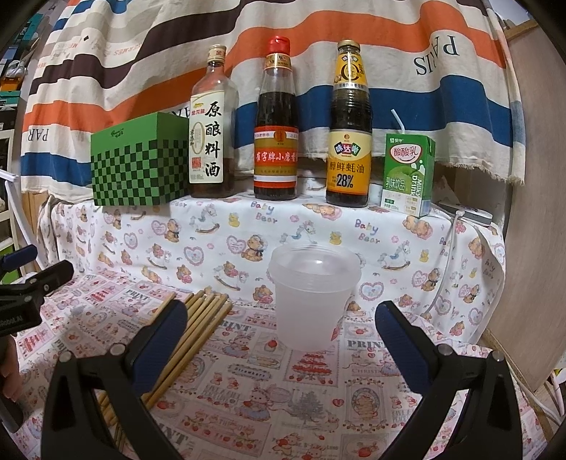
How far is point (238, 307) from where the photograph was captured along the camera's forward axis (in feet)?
0.986

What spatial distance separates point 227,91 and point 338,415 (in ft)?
1.337

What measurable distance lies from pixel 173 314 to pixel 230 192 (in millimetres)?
266

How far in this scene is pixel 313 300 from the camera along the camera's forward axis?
0.193 metres

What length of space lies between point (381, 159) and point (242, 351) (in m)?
0.340

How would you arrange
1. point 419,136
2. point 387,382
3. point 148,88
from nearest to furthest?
point 387,382, point 419,136, point 148,88

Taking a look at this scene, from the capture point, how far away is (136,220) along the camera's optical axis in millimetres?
308

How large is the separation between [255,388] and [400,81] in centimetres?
43.7

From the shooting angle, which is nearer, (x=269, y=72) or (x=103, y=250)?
(x=269, y=72)

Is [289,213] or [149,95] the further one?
[149,95]

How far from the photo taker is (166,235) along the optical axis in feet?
1.018

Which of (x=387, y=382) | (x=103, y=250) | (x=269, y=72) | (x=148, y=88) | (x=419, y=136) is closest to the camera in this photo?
(x=387, y=382)

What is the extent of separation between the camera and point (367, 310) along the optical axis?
294 mm

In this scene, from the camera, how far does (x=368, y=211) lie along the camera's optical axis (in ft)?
0.866

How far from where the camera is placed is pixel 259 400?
0.154m

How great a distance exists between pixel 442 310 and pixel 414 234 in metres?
0.136

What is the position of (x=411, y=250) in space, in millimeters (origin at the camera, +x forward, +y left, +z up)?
(259, -171, -26)

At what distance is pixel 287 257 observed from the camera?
252 mm

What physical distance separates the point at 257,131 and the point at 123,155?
205mm

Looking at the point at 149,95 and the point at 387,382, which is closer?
the point at 387,382

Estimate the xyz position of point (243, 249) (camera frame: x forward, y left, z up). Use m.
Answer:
(0.294, 0.053, -0.026)

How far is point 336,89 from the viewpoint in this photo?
0.805ft

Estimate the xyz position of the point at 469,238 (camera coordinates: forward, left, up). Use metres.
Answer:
(0.233, -0.265, -0.010)
